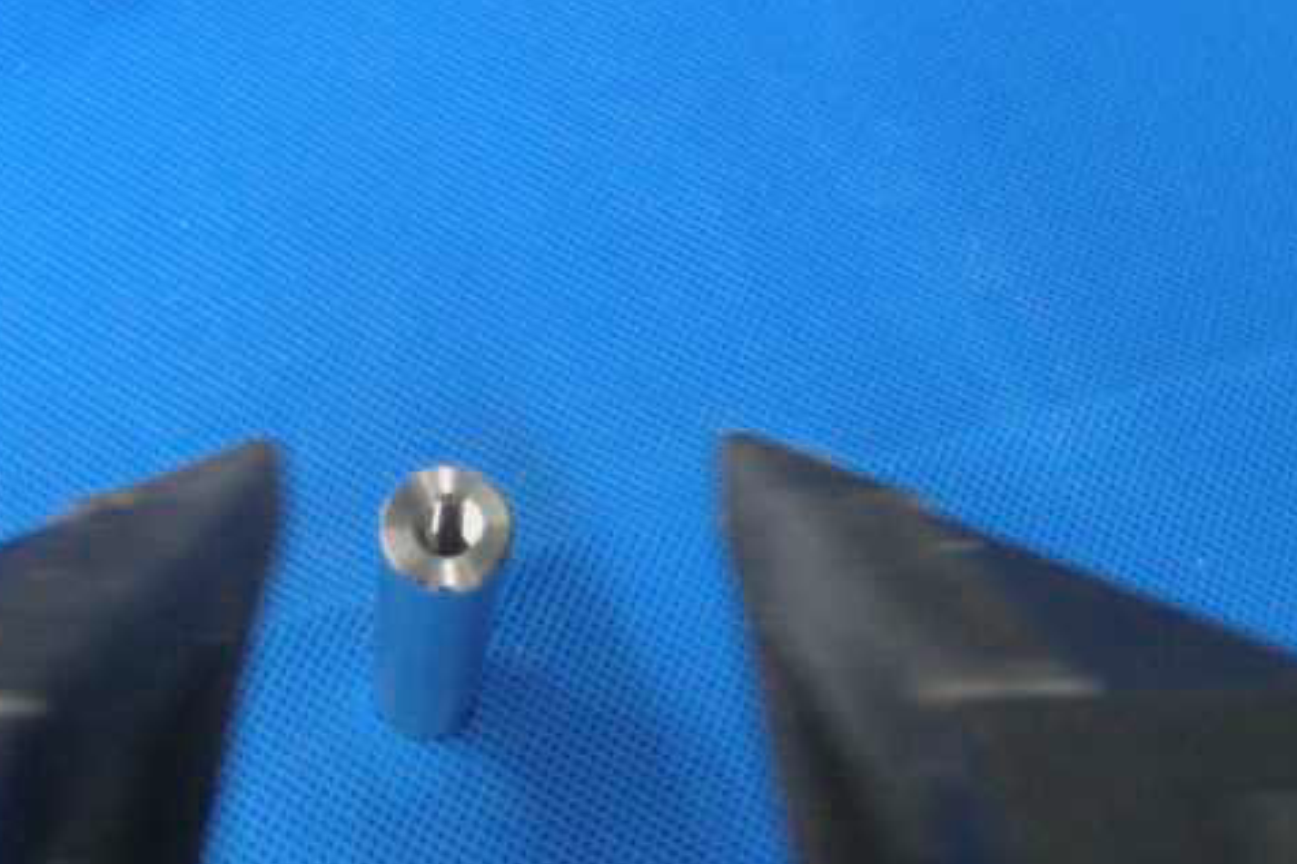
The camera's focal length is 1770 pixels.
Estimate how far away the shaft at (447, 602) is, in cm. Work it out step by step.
Actual size ~ 1.1 cm
Opposite edges: (377, 600), (492, 604)
Size in the image = sqrt((492 - 377)**2 + (604 - 600)**2) = 115 px
Depth = focal length * actual size / size in the image = 1770 * 1.1 / 115 = 16.9 cm
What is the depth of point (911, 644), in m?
0.11
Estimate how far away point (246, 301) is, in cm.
21.8
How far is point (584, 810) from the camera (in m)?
0.19
